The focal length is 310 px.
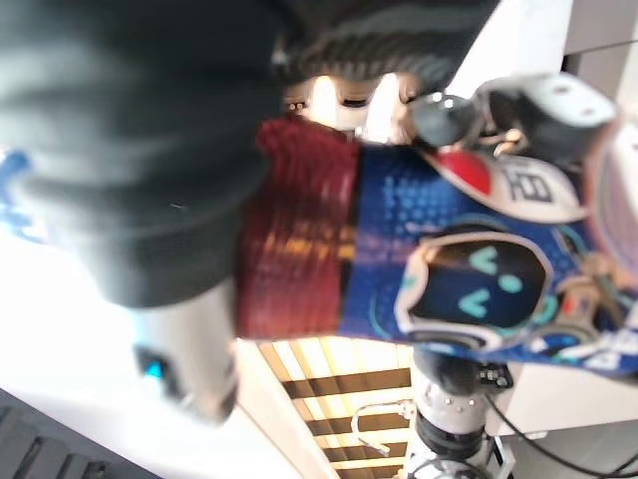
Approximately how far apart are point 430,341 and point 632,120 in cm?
7.4

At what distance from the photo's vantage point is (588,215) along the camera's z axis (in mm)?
75

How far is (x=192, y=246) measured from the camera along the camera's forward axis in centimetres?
6.4

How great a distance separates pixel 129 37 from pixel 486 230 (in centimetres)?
7.9

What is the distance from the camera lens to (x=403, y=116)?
0.304 feet

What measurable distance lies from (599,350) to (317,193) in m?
0.089

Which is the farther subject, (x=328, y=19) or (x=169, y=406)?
(x=169, y=406)

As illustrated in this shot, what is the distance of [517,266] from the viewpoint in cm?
7.7

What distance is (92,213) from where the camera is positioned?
0.181 ft

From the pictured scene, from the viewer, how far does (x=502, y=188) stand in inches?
3.08

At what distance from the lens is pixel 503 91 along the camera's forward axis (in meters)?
0.092

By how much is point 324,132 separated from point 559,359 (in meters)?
0.097

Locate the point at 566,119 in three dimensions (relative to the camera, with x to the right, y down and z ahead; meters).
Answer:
(0.066, -0.034, 0.079)

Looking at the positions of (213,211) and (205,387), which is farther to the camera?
(205,387)

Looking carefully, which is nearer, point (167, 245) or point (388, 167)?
point (167, 245)

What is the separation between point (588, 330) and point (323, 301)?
7.2 cm

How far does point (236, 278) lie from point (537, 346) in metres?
0.085

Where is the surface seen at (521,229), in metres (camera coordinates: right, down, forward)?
(0.053, -0.006, 0.077)

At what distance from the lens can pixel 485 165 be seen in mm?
82

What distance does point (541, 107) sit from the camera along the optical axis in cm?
8.3

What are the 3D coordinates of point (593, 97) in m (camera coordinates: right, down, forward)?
(0.075, -0.041, 0.080)
